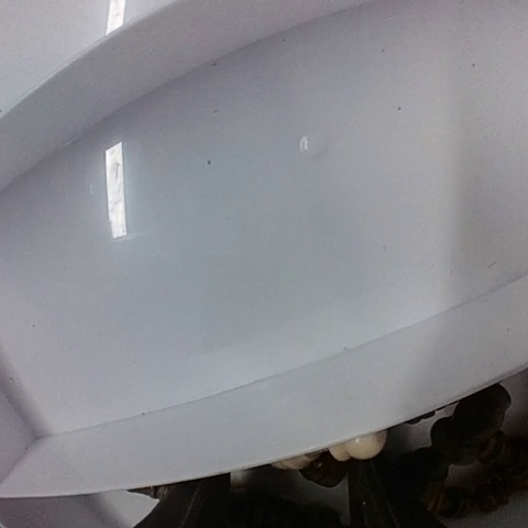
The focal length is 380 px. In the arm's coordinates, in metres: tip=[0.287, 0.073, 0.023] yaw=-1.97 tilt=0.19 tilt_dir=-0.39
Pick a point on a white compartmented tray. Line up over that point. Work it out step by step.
White compartmented tray: at (348, 224)
Spot straight below the gripper: (289, 455)
Error right in the image: about 0.014 m
Error up in the image: about 0.061 m
Image right, in the arm's axes = (cos(yaw), sin(yaw)) = (cos(-1.97), sin(-1.97)) = (-0.389, -0.921)
Image up, in the arm's axes = (-sin(yaw), cos(yaw)) = (0.921, -0.389)
Move = error right * image right + error up * image up = 0.014 * (-0.389, -0.921) + 0.061 * (0.921, -0.389) = (0.051, -0.037) m
New position = tip + move = (0.287, 0.073) + (0.051, -0.037) = (0.338, 0.036) m
Length of the move = sqrt(0.051^2 + (-0.037)^2) = 0.063 m
Lined up before the move (within 0.02 m)? 0.063 >= 0.02, so no
